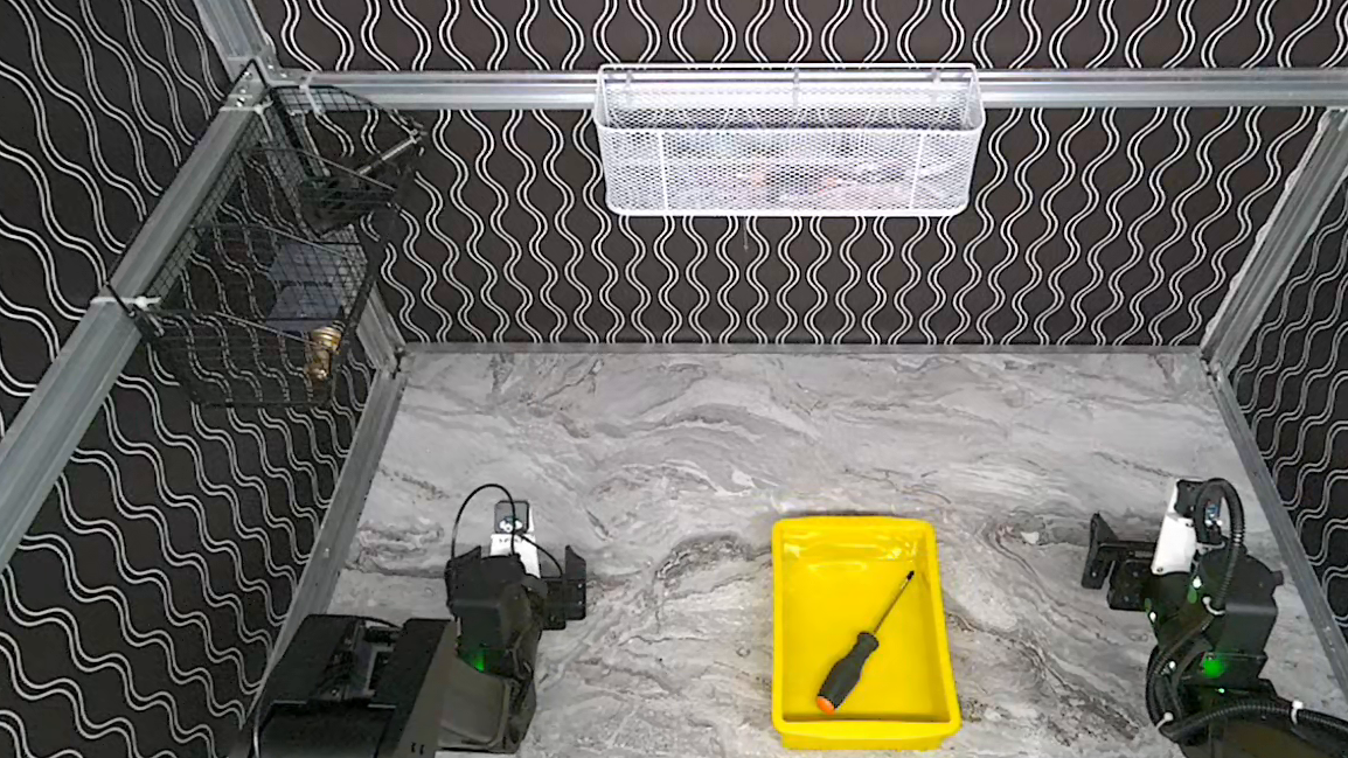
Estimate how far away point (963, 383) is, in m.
1.199
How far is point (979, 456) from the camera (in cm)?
112.0
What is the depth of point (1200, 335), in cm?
124.8
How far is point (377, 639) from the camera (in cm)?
56.0
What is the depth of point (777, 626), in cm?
88.5
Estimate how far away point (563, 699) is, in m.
0.916
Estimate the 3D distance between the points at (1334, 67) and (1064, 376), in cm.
45.5
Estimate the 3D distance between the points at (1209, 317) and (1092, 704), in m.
0.617
